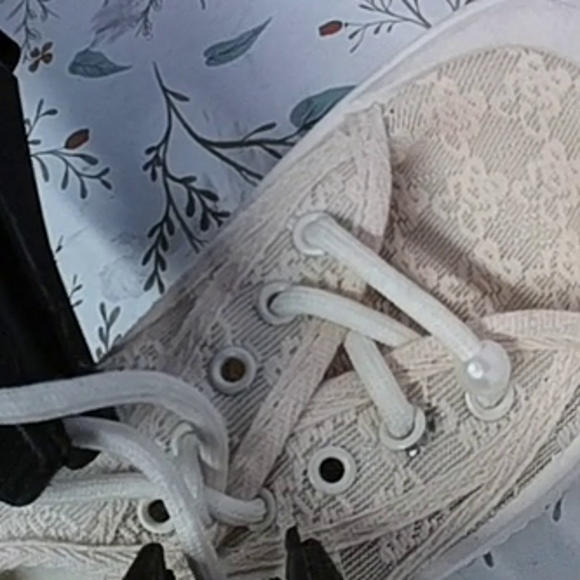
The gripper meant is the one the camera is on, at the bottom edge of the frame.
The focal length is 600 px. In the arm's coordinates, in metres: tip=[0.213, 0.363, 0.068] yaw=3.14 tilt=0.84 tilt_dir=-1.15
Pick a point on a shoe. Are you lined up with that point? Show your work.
Shoe: pixel (380, 256)
Spot straight below the gripper: (230, 565)
Error right in the picture ≈ 0.029 m
Error up in the picture ≈ 0.052 m
Picture right, in the arm's axes = (cos(yaw), sin(yaw)) = (cos(3.14), sin(3.14)) = (-1.000, 0.002)
Picture up, in the arm's axes = (-sin(yaw), cos(yaw)) = (-0.002, -1.000)
Move = error right × picture right + error up × picture up = 0.029 × (-1.000, 0.002) + 0.052 × (-0.002, -1.000) = (-0.029, -0.052) m
New position = tip + move = (0.213, 0.363) + (-0.029, -0.052) = (0.184, 0.311) m
Distance to move = √((-0.029)² + (-0.052)²) = 0.060 m
Lined up (within 0.02 m)? 0.060 ≥ 0.02, so no
